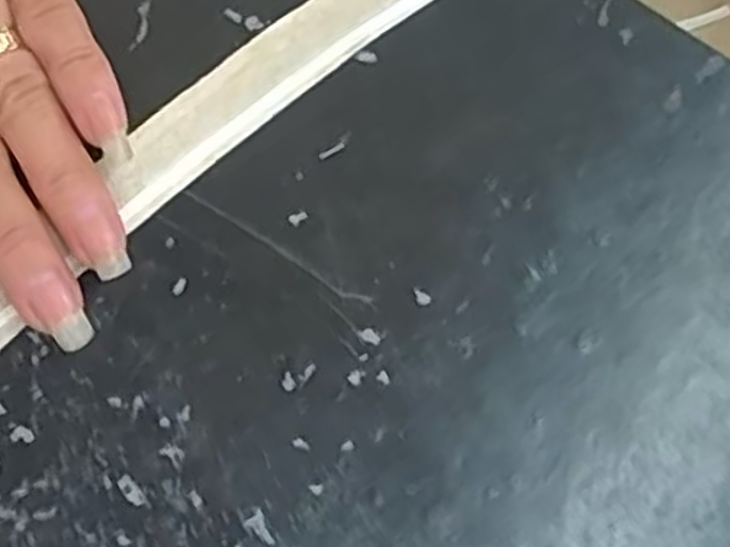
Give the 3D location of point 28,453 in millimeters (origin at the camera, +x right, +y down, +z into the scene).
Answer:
(-74, 39, 198)

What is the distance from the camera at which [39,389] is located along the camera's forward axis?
202mm

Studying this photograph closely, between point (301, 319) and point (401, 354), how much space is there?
24mm

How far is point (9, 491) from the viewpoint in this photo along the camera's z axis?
0.643 ft

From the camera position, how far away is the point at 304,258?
8.48 inches

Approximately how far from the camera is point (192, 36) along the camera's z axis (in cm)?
22.7

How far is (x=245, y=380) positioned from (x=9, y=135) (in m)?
0.077

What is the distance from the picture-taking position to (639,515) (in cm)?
20.8

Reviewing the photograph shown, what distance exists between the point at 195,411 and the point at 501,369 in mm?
70

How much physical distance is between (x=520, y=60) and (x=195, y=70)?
81 mm

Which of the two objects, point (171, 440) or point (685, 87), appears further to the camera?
point (685, 87)

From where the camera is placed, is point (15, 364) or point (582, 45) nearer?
point (15, 364)

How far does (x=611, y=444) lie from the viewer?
21.1 centimetres

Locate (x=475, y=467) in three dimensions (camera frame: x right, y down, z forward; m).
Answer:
(0.024, 0.043, 0.207)

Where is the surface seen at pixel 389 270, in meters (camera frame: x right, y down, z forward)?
(0.006, -0.001, 0.216)

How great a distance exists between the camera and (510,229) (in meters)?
0.222

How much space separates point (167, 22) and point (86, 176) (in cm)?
4.9

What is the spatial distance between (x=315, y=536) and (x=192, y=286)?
62 millimetres

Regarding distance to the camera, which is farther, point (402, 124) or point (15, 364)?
point (402, 124)

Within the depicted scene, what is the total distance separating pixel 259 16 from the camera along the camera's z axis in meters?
0.228

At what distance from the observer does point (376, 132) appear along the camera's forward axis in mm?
225
